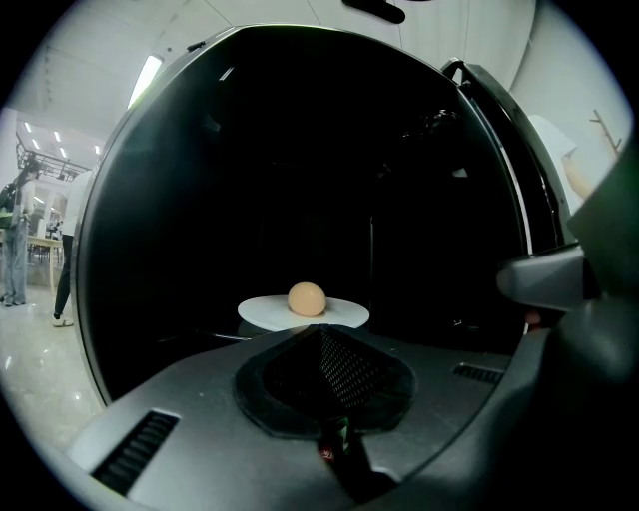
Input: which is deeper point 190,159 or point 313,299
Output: It's point 313,299.
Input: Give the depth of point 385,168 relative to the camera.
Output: It's roughly 25.3 centimetres from the lens.
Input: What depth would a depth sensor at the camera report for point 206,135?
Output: 9.8 centimetres, roughly.
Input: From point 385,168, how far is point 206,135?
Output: Just about 28.5 centimetres.
